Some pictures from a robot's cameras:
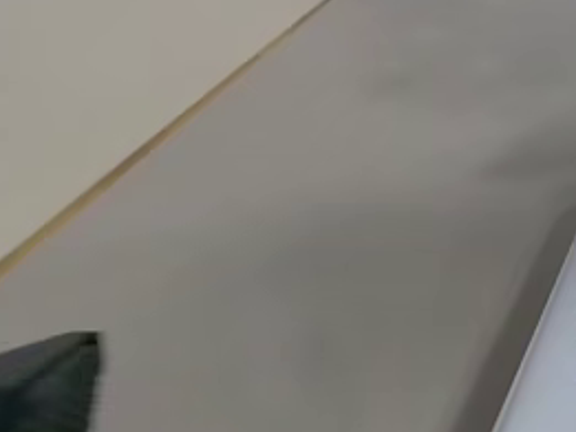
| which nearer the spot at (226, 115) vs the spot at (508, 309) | the spot at (508, 309) |
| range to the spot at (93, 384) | 10.1cm |
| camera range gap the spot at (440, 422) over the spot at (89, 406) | 15.1cm |
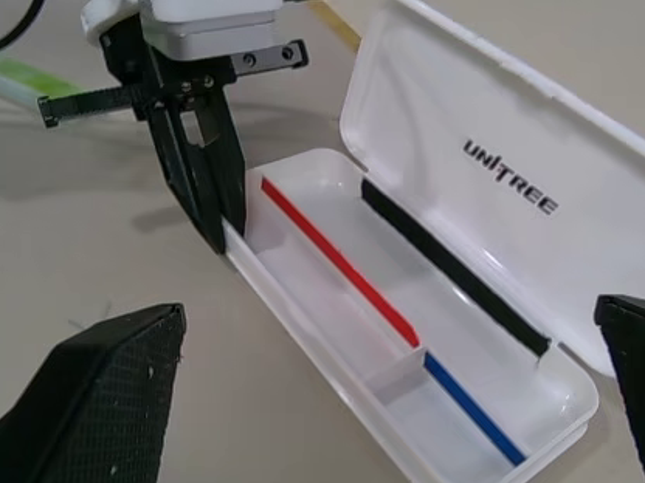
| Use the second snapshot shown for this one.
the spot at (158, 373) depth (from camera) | 9.0cm |
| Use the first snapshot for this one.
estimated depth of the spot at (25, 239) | 34.4cm |
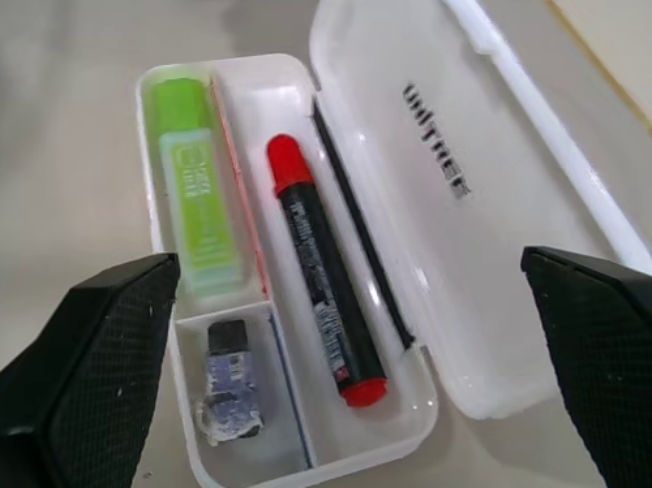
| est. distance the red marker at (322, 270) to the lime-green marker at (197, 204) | 6.1cm |
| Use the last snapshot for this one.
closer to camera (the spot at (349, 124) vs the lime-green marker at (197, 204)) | the lime-green marker at (197, 204) |
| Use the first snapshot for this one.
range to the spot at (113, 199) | 35.9cm |
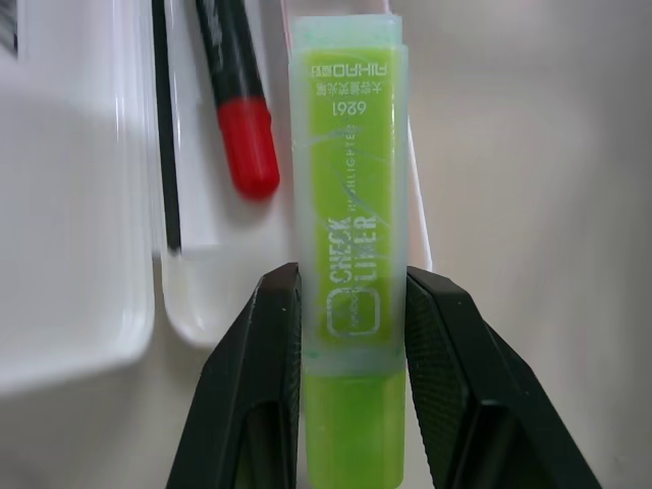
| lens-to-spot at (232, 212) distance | 14.3cm |
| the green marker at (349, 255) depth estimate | 8.8cm |
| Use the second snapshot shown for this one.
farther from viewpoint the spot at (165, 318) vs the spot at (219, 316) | the spot at (219, 316) |
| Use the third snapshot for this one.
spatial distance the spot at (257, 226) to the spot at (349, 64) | 9.1cm |
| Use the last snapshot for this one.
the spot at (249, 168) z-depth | 13.4cm |
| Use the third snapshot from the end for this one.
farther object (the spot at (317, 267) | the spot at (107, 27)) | the spot at (317, 267) |
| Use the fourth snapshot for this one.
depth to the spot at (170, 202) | 13.9cm |
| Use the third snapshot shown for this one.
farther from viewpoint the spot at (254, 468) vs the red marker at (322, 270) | the red marker at (322, 270) |
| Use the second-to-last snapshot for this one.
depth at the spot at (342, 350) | 18.6cm |
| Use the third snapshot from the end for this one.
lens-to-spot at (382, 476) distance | 22.5cm |
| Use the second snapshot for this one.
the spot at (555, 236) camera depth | 27.4cm |
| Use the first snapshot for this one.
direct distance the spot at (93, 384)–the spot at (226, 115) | 31.6cm |
